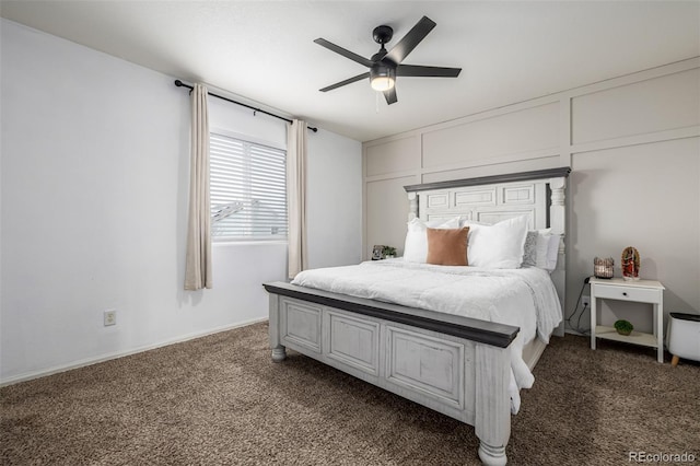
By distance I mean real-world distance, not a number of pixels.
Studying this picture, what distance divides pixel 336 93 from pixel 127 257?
2.50 m

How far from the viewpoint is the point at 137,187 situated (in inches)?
108

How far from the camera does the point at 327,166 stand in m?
4.52

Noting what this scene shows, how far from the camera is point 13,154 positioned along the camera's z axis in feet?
7.19

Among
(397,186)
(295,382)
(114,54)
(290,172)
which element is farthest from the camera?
(397,186)

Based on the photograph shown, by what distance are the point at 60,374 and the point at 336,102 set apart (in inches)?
134

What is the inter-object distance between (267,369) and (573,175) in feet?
11.3

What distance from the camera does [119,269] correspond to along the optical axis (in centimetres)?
265

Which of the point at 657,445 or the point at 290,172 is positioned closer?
the point at 657,445

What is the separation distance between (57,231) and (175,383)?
56.7 inches

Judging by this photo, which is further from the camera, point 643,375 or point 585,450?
point 643,375

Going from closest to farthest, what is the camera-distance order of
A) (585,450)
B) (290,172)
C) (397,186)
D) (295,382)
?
1. (585,450)
2. (295,382)
3. (290,172)
4. (397,186)

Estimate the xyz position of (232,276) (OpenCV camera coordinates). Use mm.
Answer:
(-1275, 469, 3439)

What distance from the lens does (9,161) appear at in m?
2.18

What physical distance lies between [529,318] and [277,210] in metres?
2.92

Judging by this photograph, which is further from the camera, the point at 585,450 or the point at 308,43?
the point at 308,43

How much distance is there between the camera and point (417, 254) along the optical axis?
3.32 m

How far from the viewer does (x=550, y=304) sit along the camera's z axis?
260 cm

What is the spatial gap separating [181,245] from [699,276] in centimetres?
459

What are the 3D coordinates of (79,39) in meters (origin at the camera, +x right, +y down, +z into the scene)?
(-2.06, -1.47, 2.41)

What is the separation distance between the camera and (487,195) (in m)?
3.70

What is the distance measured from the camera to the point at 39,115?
2291 millimetres

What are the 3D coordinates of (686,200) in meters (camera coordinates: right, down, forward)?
(2.90, -0.28, 2.73)
